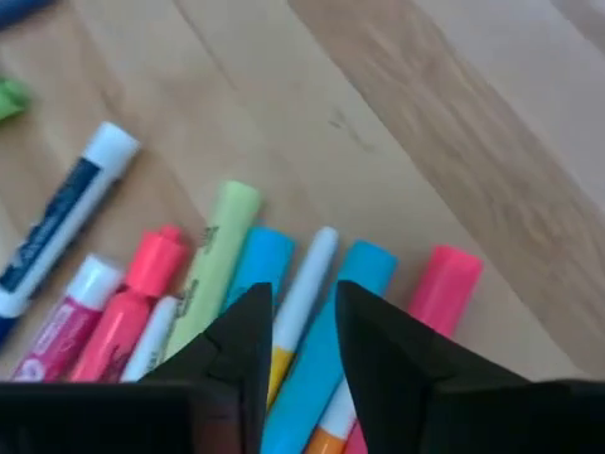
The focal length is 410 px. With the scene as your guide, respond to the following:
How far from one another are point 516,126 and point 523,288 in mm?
66

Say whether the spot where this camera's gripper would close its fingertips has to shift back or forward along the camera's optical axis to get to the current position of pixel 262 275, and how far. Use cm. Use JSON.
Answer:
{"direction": "forward", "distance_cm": 4.4}

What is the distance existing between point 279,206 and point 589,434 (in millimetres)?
144

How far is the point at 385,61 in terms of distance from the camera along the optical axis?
0.185 m

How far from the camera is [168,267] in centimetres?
16.1

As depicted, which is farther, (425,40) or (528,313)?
(425,40)

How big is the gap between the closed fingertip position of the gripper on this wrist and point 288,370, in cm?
5.8

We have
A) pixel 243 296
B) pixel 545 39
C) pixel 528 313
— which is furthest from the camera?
pixel 545 39

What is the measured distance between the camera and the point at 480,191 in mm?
172

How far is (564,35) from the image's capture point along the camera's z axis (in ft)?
0.599

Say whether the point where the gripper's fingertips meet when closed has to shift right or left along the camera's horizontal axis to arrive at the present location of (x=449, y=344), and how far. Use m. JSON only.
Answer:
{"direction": "right", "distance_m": 0.024}

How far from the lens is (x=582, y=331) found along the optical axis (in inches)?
6.31

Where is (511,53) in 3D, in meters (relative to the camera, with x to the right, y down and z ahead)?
(0.089, -0.074, 0.182)

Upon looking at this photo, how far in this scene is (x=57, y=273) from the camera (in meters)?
0.174

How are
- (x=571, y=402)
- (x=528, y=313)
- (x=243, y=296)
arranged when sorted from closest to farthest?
(x=571, y=402) < (x=243, y=296) < (x=528, y=313)

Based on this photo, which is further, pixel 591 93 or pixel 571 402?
pixel 591 93

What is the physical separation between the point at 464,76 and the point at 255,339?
0.523 ft

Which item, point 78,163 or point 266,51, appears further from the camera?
point 266,51

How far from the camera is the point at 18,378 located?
150 mm

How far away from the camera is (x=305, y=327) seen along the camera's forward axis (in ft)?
0.534

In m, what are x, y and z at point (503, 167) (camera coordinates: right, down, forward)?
(0.082, -0.024, 0.174)

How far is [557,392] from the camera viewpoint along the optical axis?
3.8 cm

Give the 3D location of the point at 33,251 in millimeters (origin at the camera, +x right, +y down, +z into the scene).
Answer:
(-112, 10, 160)

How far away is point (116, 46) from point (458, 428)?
0.702 ft

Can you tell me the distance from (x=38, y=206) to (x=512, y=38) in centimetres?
22.6

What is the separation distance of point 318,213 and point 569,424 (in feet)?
0.454

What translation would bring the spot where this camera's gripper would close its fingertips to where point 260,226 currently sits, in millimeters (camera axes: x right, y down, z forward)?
(-19, -20, 64)
